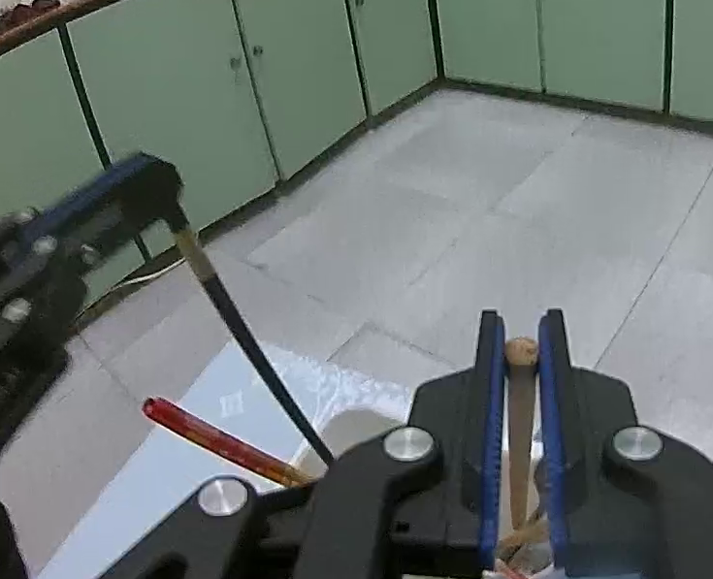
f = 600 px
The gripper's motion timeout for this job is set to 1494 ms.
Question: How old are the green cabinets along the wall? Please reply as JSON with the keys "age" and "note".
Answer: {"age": null, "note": "The photo can't show how old the cabinets are."}

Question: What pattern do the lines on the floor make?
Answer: A grid of large tiles

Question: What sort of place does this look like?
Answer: An indoor room with cupboards

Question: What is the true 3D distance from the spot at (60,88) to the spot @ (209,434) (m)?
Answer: 1.31 m.

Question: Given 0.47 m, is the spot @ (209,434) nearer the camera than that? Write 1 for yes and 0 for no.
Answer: 1

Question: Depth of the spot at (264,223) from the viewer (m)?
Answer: 1.77 m.

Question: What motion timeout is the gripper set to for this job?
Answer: The gripper's motion timeout is set to 1494 ms.

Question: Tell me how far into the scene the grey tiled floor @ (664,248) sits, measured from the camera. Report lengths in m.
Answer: 1.28 m.

